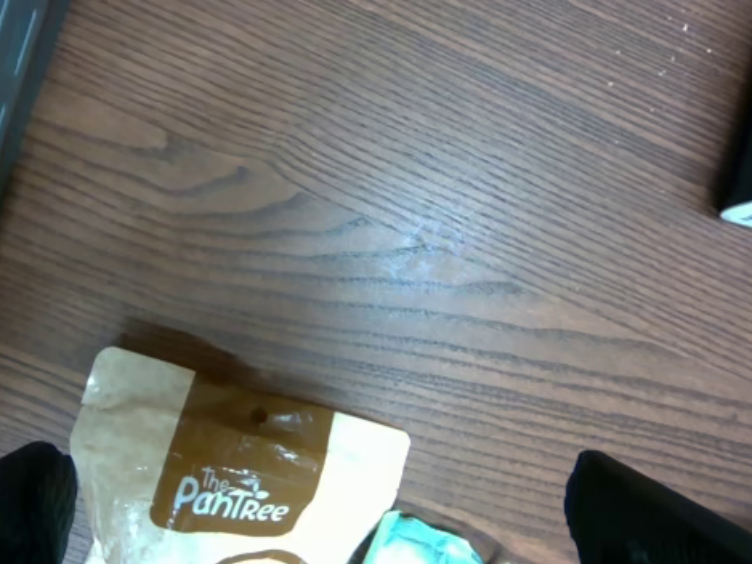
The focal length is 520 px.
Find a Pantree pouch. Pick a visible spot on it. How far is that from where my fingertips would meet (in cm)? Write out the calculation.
Where the fingertips would meet: pixel (310, 473), depth ≈ 9.5 cm
Pantree pouch: pixel (239, 479), depth ≈ 22.8 cm
Forward = object depth - fingertip depth = 22.8 - 9.5 = 13.3 cm
Right of the fingertips ≈ -3.2 cm
Down from the fingertips ≈ 5.0 cm
Total distance = √(forward² + right² + down²) = √(13.3² + (-3.2)² + 5.0²) = 14.6 cm
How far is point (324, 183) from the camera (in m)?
0.249
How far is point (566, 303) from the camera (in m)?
0.263
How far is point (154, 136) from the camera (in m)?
0.242
